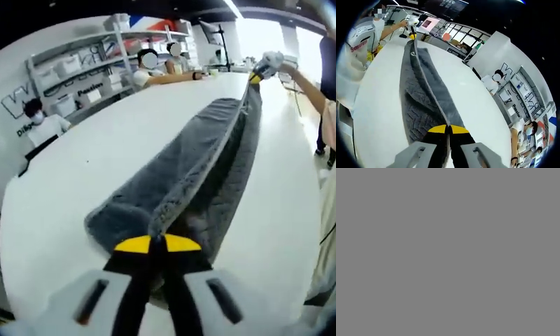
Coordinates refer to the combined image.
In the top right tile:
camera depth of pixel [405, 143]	12.3 cm.
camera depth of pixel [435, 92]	30.6 cm.
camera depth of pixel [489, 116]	47.1 cm.
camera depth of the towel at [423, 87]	25.3 cm.
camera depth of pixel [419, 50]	49.6 cm.
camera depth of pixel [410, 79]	25.1 cm.
